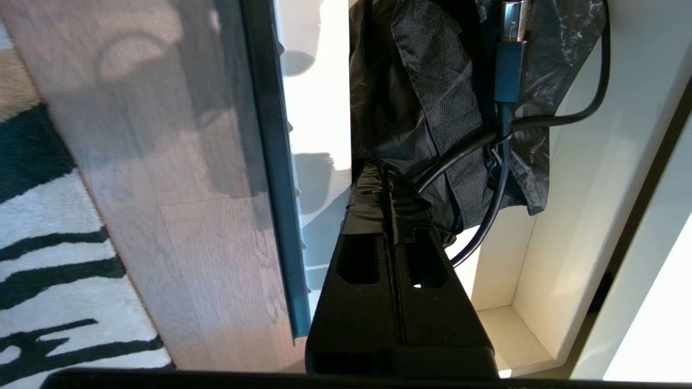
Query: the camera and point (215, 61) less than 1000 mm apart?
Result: Yep.
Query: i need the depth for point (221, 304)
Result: About 65.9 cm.
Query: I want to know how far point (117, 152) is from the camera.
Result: About 48.4 cm.
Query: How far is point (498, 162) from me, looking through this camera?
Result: About 16.1 cm.
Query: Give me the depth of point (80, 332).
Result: About 60.6 cm.
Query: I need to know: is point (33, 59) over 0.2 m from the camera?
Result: Yep.
